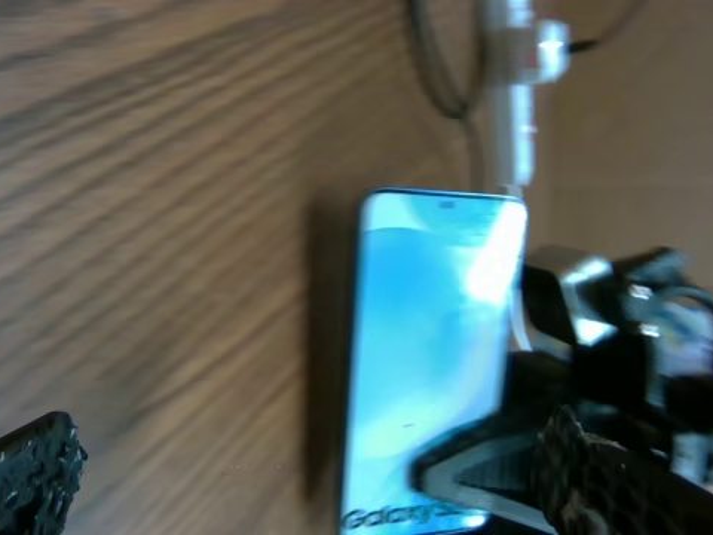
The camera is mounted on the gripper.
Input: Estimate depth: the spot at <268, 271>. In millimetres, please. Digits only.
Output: 187
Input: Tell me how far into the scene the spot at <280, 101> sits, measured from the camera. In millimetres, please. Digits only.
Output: 187
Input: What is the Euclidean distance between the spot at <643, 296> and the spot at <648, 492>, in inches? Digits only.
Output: 6.7
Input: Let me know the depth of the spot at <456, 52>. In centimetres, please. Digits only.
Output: 37.0
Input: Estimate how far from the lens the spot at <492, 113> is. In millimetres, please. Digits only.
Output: 465
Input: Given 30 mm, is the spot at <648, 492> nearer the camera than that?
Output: No.
